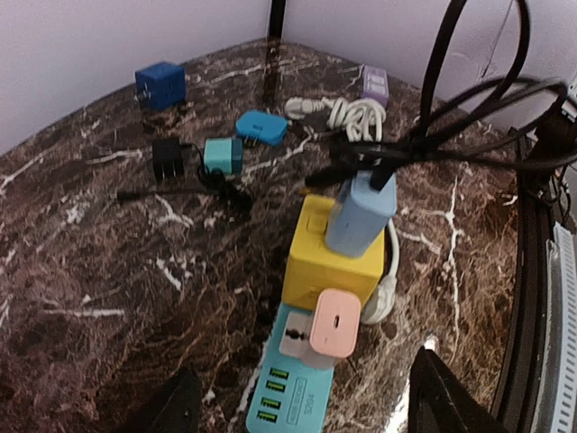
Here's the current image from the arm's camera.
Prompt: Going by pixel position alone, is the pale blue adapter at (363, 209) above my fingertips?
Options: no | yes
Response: yes

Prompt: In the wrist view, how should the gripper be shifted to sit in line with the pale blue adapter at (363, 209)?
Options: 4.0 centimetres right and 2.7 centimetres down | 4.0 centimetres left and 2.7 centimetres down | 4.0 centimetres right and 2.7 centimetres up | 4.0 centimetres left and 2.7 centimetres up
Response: 4.0 centimetres right and 2.7 centimetres up

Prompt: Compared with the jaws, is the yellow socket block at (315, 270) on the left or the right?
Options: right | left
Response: right

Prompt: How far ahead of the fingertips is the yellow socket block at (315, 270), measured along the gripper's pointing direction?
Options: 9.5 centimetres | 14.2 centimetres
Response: 9.5 centimetres

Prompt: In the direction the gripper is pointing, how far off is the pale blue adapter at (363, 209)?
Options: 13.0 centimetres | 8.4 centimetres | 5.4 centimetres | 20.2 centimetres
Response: 8.4 centimetres

